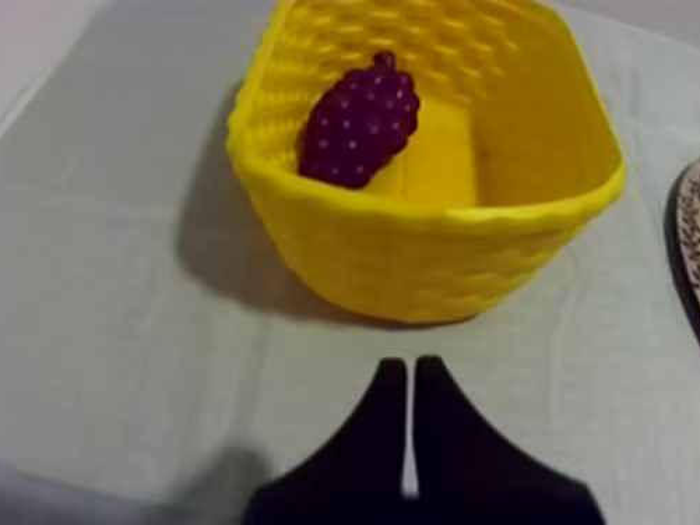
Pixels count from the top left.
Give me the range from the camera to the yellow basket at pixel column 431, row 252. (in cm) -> 22.8 centimetres
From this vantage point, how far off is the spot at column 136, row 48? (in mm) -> 459 millimetres
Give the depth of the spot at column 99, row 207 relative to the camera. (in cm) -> 34.8 centimetres
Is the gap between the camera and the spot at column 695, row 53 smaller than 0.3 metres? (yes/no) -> no
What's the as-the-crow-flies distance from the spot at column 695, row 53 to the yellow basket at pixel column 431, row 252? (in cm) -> 57.9 centimetres
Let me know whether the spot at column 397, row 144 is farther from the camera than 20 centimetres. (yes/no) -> yes
